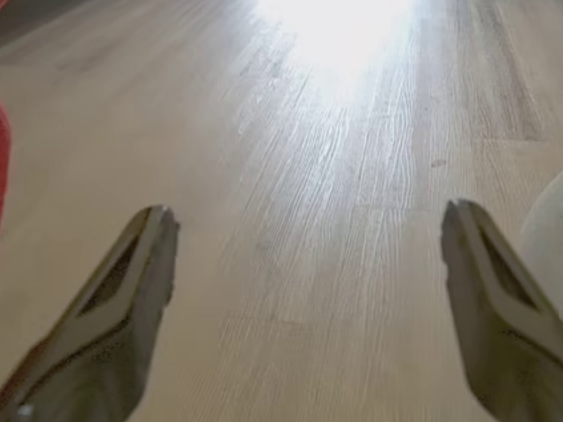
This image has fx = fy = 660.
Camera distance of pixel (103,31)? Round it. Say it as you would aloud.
Two hundred five centimetres.
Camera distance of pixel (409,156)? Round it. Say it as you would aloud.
One hundred twenty-five centimetres.
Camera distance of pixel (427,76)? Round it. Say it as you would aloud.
One hundred fifty-nine centimetres.
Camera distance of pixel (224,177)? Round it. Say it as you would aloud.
One hundred twenty-two centimetres.
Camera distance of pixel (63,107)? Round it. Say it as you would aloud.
One hundred fifty-three centimetres.
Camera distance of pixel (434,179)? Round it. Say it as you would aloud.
One hundred eighteen centimetres.
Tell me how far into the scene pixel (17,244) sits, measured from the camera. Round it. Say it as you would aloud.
One hundred six centimetres.
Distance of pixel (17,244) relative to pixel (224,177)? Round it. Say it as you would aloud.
Thirty-six centimetres.
